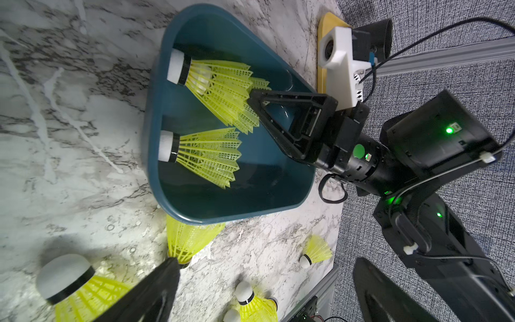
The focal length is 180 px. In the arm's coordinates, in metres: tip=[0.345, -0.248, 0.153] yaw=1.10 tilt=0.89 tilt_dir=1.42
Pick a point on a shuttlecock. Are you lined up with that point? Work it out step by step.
Shuttlecock: at (83, 294)
Going straight down, the gripper lands at: (191, 218)
Error right in the picture ≈ -0.065 m
Error up in the picture ≈ -0.042 m
Picture right, in the arm's axes = (cos(yaw), sin(yaw)) = (cos(1.10), sin(1.10)) = (0.454, 0.891)
Picture up, in the arm's axes = (-sin(yaw), cos(yaw)) = (-0.891, 0.454)
Move = error right * picture right + error up * picture up = -0.065 * (0.454, 0.891) + (-0.042) * (-0.891, 0.454) = (0.008, -0.077) m
New position = tip + move = (0.345, -0.248) + (0.008, -0.077) = (0.353, -0.325) m
Distance to move = sqrt(0.008^2 + (-0.077)^2) = 0.077 m
Lined up (within 0.02 m)? 0.077 >= 0.02, so no
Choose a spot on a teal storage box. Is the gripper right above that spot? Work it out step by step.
Teal storage box: at (270, 187)
Going straight down, the gripper lands at: (191, 218)
Error right in the picture ≈ 0.163 m
Error up in the picture ≈ -0.031 m (measured parallel to the ground, though from here the point appears above the landing spot)
Picture right, in the arm's axes = (cos(yaw), sin(yaw)) = (cos(1.10), sin(1.10)) = (0.454, 0.891)
Picture up, in the arm's axes = (-sin(yaw), cos(yaw)) = (-0.891, 0.454)
Move = error right * picture right + error up * picture up = 0.163 * (0.454, 0.891) + (-0.031) * (-0.891, 0.454) = (0.102, 0.131) m
New position = tip + move = (0.345, -0.248) + (0.102, 0.131) = (0.447, -0.117) m
Distance to move = sqrt(0.102^2 + 0.131^2) = 0.166 m
Lined up (within 0.02 m)? 0.166 >= 0.02, so no
